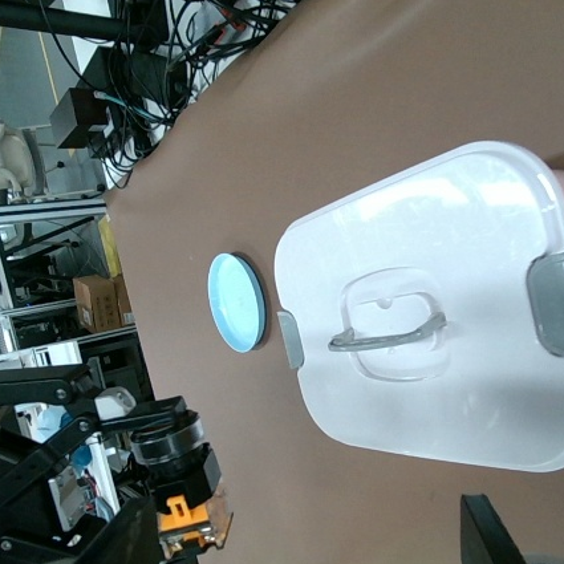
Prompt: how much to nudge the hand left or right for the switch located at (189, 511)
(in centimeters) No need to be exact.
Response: left by 6

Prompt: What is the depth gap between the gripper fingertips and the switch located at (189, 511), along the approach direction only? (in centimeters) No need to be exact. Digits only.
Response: 8

